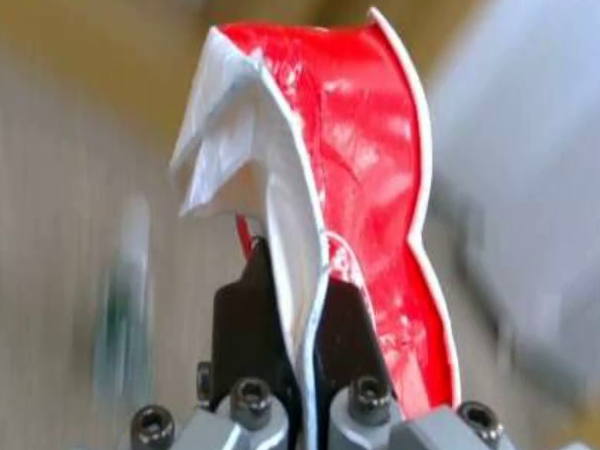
Comparing the crushed red-and-white cup located at (345, 184) with the spot at (9, 307), the nearer to the camera is the crushed red-and-white cup located at (345, 184).
The distance from the camera to the spot at (186, 331) is 524 mm.
Of the spot at (556, 205) and the spot at (101, 344), the more distant from the viewpoint is the spot at (556, 205).
In this image, the depth of the spot at (377, 284) is roughly 140 mm.
Comparing the spot at (56, 278) and the spot at (125, 220), the more distant object is the spot at (125, 220).
The estimated distance from the spot at (186, 331) to the crushed red-and-white cup located at (345, 184) is 418 mm.
